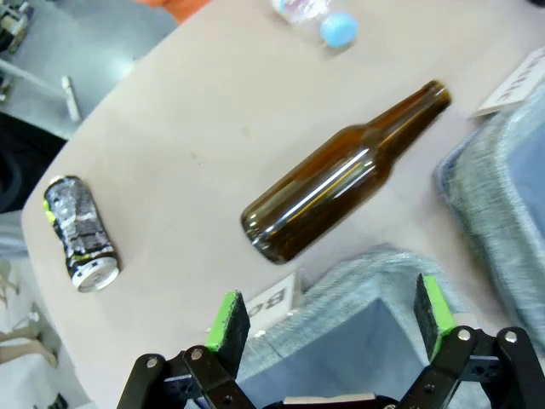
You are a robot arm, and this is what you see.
**How much is the width of the brown bottle?**
Roughly 2.0 in

**In terms of depth, which comes first from the camera: the crushed black can or the brown bottle?**
The brown bottle

**From the crushed black can located at (79, 233), how far is the brown bottle located at (341, 175)?**
Roughly 10.6 in

